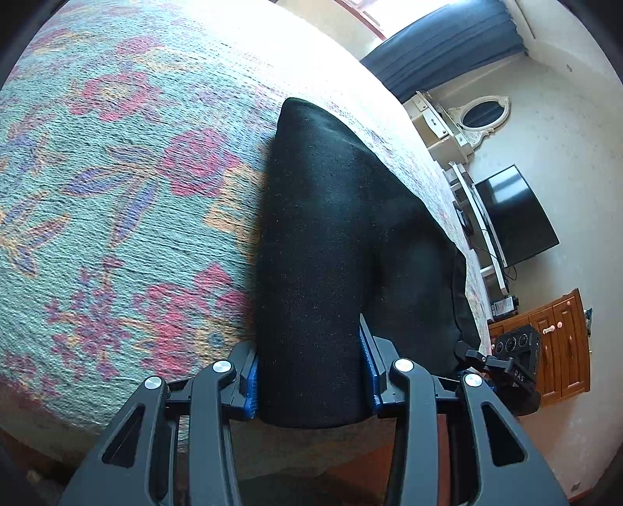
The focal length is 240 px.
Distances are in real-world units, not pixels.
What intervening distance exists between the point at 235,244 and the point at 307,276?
50 millimetres

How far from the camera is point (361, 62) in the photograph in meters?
2.136

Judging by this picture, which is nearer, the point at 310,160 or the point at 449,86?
the point at 310,160

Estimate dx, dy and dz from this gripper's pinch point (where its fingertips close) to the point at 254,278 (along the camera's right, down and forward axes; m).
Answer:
(-0.034, -0.024, 0.006)

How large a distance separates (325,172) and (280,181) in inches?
1.33

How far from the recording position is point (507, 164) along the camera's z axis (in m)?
1.607

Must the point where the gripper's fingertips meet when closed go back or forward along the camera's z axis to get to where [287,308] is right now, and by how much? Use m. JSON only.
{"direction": "back", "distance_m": 0.025}

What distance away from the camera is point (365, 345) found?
10.3 cm

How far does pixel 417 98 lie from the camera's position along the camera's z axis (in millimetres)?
2303

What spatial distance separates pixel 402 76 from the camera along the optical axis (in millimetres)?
2200

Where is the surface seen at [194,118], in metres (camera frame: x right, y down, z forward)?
(-0.088, -0.106, 0.142)

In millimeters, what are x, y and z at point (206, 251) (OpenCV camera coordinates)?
(-57, -5, 120)

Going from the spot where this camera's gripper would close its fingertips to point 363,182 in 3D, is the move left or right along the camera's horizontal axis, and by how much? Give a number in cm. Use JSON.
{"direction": "right", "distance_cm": 4.0}

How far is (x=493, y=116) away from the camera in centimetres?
177.0

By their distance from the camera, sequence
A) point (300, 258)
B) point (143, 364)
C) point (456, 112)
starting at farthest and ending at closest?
point (456, 112) > point (300, 258) > point (143, 364)

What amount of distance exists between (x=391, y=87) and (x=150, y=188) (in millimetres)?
3325

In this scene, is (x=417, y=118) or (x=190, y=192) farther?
(x=417, y=118)

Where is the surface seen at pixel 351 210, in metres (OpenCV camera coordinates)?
(0.025, -0.032, 0.151)

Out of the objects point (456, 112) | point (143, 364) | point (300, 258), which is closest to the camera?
point (143, 364)

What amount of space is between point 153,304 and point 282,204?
86 mm

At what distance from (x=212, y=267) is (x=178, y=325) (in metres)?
0.037

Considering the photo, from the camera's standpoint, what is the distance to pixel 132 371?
0.072 m

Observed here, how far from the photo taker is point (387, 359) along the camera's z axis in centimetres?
9.0

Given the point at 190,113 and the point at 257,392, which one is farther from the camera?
the point at 190,113

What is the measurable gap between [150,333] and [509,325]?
1.684 meters

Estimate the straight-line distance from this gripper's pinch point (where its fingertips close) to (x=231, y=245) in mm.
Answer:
63

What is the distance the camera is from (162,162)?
0.377 ft
